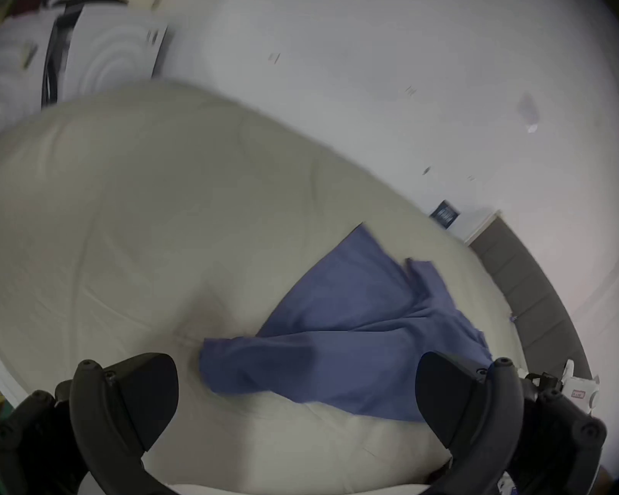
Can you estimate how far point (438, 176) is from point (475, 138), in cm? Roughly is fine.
33
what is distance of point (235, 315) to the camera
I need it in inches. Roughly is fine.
10
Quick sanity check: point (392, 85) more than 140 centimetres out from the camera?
No
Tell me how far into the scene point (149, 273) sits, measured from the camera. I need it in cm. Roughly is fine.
23
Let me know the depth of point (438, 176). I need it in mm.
1061
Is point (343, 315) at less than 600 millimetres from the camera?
Yes
